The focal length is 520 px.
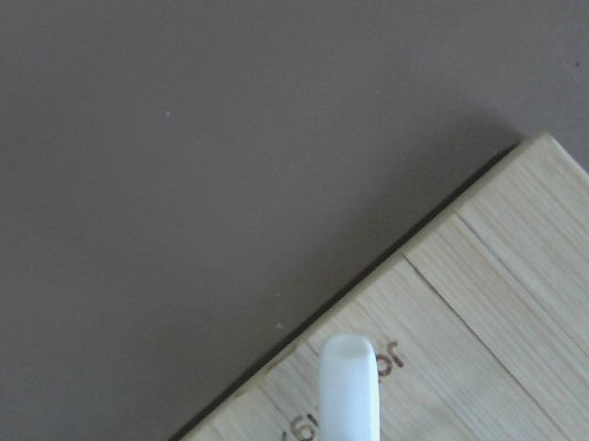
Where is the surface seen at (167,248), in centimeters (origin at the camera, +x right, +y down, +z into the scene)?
(-4.9, 1.1, 20.4)

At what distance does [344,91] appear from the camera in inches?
7.72

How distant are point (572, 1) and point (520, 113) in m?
0.04

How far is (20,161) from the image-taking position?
0.695 feet

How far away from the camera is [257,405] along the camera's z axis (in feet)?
0.59

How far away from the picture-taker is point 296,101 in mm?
198

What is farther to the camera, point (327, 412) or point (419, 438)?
point (419, 438)

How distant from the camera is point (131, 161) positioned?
206mm

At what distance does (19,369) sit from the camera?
0.689 feet

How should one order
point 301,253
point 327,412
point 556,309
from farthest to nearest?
point 301,253 > point 556,309 > point 327,412

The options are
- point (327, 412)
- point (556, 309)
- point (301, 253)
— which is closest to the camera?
point (327, 412)

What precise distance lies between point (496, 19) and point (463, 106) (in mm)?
34

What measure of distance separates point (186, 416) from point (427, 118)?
0.14 metres

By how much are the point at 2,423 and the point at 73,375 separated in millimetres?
36

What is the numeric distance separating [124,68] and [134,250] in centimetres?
7.2

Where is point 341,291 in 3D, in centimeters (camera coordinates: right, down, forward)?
(1.8, 2.7, 19.4)

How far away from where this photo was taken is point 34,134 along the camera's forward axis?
211mm

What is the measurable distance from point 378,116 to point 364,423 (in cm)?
11.3

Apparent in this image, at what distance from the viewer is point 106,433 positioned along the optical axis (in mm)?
205

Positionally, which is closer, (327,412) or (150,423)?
(327,412)

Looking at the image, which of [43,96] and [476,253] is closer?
[476,253]

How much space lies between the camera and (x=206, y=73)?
0.20 meters

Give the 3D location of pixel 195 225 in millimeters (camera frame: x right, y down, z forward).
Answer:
(-38, 2, 202)
